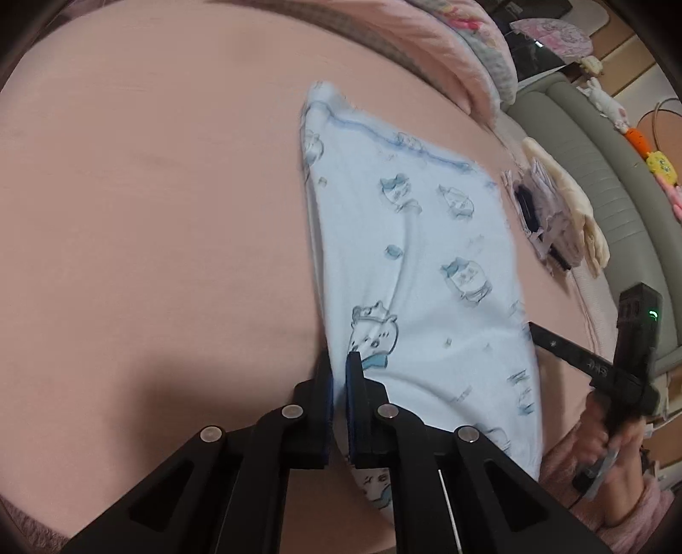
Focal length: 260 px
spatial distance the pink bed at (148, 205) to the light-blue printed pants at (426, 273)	7.3 inches
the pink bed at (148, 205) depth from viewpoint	4.4 inches
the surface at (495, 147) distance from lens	22.7 inches
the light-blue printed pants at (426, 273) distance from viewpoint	7.2 inches
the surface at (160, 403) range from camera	3.4 inches
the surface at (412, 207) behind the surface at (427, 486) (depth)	6.1 inches
